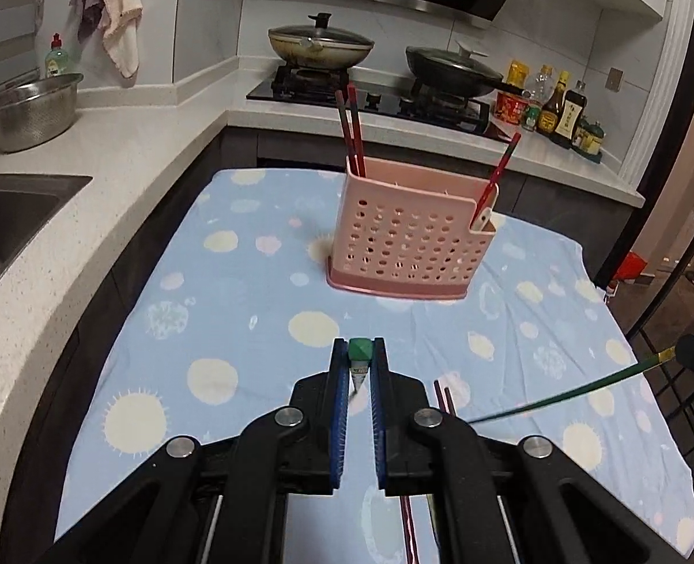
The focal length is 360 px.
camera to the pink basket at x=410, y=245 distance pls
Roughly is fine.
Answer:
Approx. 0.39 metres
depth from camera for the cloth at x=243, y=320
Roughly is fine.
Answer:
Approx. 0.36 metres
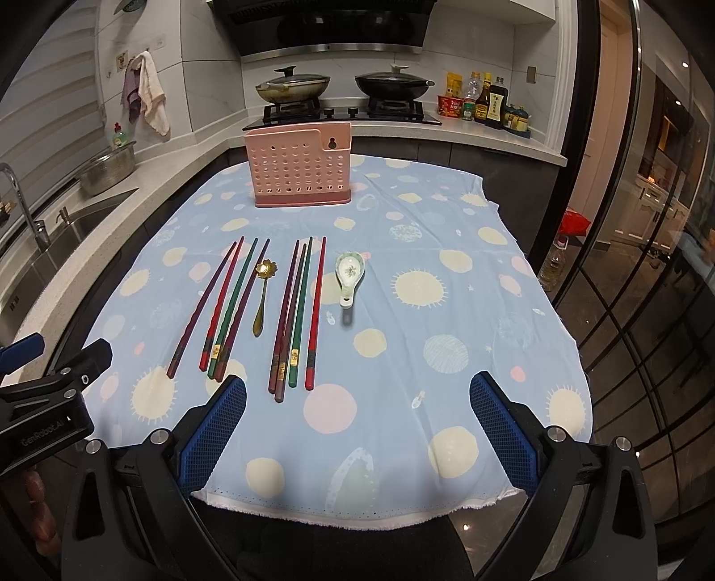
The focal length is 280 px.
camera to the pink perforated utensil holder at x=302, y=166 distance pls
Roughly is fine.
Answer:
Approx. 0.43 metres
depth from camera for the point at x=434, y=412
Roughly is fine.
Answer:
Approx. 0.23 metres
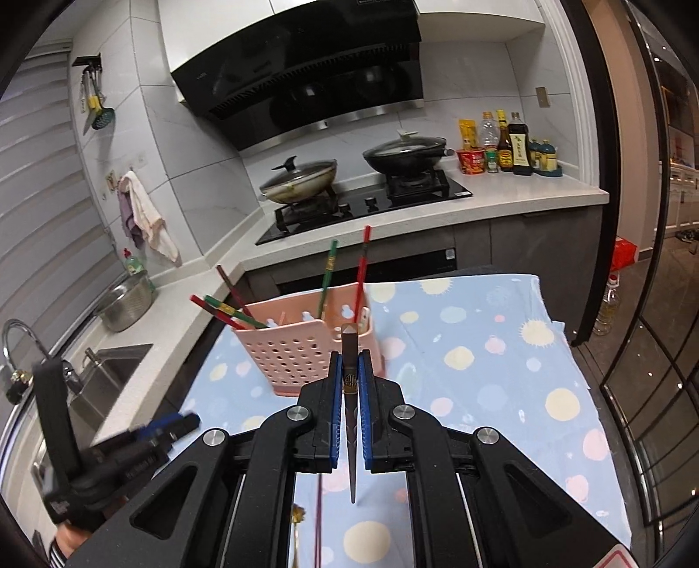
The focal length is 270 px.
camera to the pink perforated plastic utensil holder at x=302, y=350 distance pls
Roughly is fine.
Answer:
Approx. 0.34 metres
depth from camera for the blue dotted cloth at x=481, y=350
Roughly is fine.
Answer:
Approx. 0.38 metres
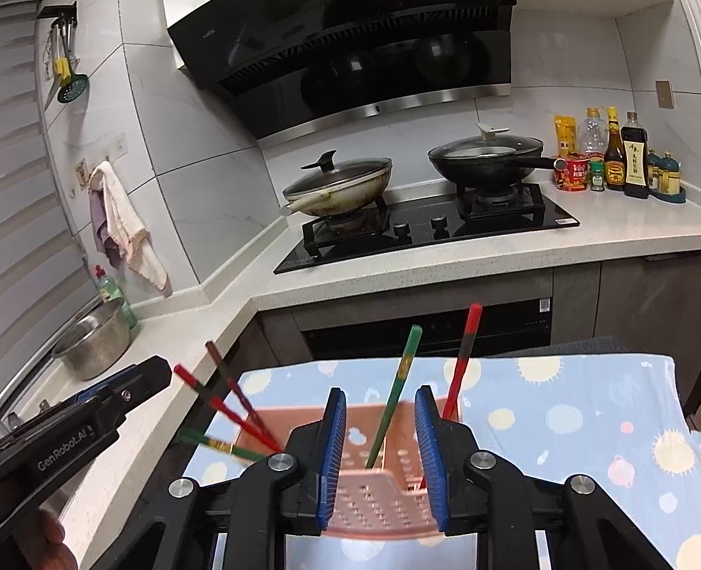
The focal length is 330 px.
camera to the point at x=341, y=316 distance pls
Roughly is fine.
Answer:
Approx. 0.75 metres
depth from camera for the green chopstick at x=392, y=395
Roughly is fine.
Answer:
Approx. 0.24 metres
